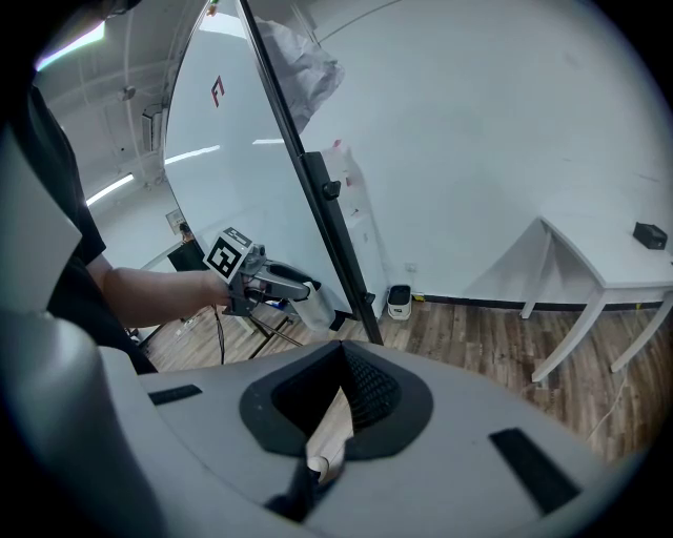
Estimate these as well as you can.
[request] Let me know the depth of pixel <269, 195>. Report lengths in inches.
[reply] 10.8 inches or so.
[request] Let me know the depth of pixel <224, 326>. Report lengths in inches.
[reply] 77.3 inches or so.
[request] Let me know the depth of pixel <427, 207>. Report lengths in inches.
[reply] 35.3 inches or so.
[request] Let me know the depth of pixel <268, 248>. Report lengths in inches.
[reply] 15.1 inches or so.
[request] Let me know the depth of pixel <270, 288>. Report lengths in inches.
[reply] 10.2 inches or so.
